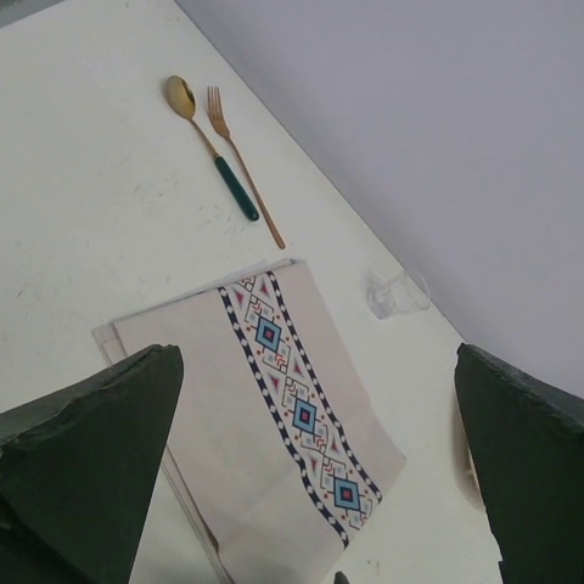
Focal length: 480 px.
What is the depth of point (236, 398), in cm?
45.8
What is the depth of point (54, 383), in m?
0.343
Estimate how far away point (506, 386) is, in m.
0.108
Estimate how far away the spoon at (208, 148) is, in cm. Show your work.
Actual span ≈ 17.4 cm
Edges: (169, 77), (245, 214)
Span in the image = √((245 − 169)² + (214 − 77)²) = 157 px
Distance = focal length × actual span / span in the image = 480 × 17.4 / 157 = 53.2 cm
